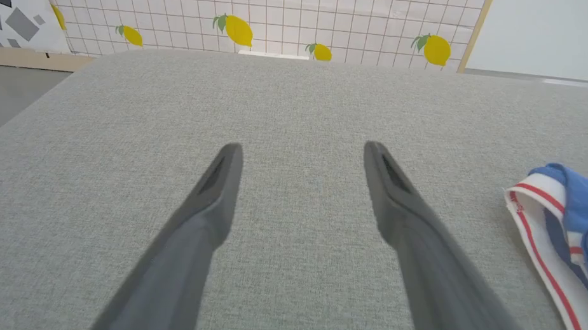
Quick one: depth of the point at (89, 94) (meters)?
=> Around 0.336 m
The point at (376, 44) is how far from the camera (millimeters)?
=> Around 874 mm
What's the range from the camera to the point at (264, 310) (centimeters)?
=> Around 18.3 cm
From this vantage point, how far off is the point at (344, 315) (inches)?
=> Around 7.2 in
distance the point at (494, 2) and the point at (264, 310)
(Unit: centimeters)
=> Around 115.5 cm
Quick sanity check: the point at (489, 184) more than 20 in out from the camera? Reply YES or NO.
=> NO
